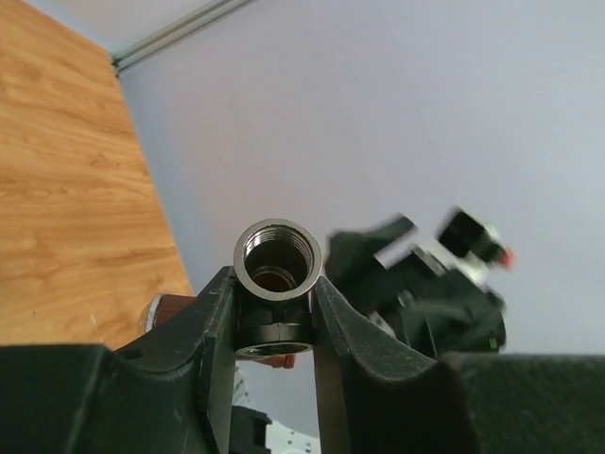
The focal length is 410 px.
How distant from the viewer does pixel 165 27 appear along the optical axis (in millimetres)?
878

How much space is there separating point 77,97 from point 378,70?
0.567 meters

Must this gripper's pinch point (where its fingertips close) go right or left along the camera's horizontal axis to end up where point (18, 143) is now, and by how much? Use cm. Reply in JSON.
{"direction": "left", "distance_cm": 37.2}

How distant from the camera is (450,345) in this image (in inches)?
13.63

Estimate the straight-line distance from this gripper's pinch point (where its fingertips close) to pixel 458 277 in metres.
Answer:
0.259

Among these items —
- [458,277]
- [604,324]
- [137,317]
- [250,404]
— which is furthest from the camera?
[250,404]

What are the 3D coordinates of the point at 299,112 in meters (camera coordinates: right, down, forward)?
(-0.008, -0.240, 0.856)

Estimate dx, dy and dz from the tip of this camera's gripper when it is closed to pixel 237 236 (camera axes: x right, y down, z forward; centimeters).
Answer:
(-13.4, 0.2, 74.3)

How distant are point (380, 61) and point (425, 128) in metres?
0.162

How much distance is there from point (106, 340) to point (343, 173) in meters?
0.534

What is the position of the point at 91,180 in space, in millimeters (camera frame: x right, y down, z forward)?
(-344, -76, 643)

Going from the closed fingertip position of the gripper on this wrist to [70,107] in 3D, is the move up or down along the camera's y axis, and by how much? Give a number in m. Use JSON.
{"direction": "up", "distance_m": 0.220}

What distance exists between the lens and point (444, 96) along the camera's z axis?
0.802 meters

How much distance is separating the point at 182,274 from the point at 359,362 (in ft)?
2.608

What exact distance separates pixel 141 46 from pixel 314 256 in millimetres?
947

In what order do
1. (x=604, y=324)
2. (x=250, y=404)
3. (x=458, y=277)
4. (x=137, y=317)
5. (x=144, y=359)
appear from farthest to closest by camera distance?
1. (x=250, y=404)
2. (x=604, y=324)
3. (x=137, y=317)
4. (x=458, y=277)
5. (x=144, y=359)

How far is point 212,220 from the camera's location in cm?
89.8

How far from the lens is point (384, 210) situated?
83.1cm

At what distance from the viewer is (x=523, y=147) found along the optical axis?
778 mm

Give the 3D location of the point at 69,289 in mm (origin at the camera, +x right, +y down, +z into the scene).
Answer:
(-308, 83, 518)

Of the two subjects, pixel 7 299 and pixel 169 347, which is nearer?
pixel 169 347

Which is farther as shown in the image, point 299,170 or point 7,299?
point 299,170

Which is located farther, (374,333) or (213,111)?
(213,111)

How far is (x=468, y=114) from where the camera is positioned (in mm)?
795

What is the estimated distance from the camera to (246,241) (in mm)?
131

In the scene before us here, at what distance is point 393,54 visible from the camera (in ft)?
2.679

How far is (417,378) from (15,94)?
2.252 feet
